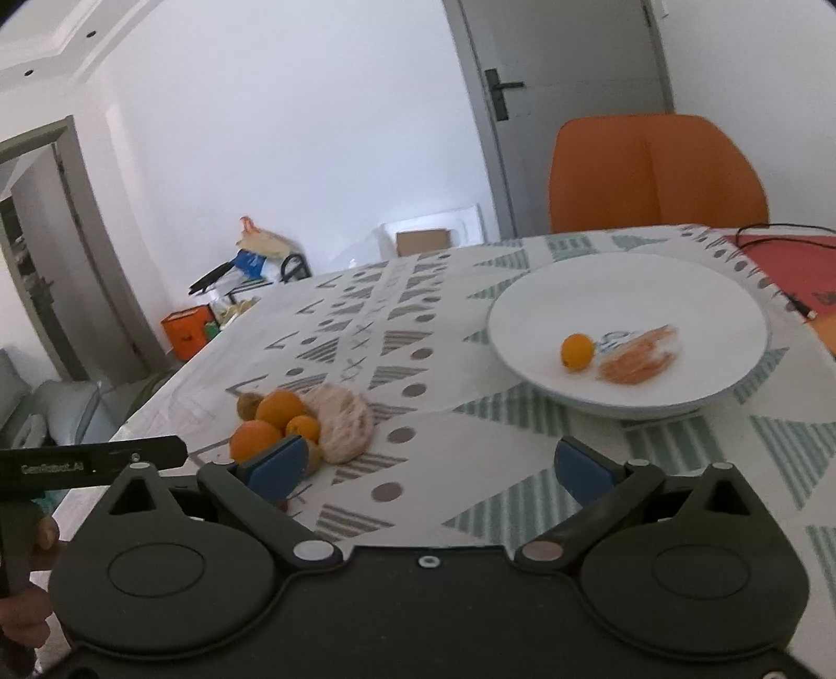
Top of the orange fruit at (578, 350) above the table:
2.9 centimetres
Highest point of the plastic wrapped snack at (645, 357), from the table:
2.5 centimetres
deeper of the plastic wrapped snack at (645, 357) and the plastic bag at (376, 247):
the plastic bag
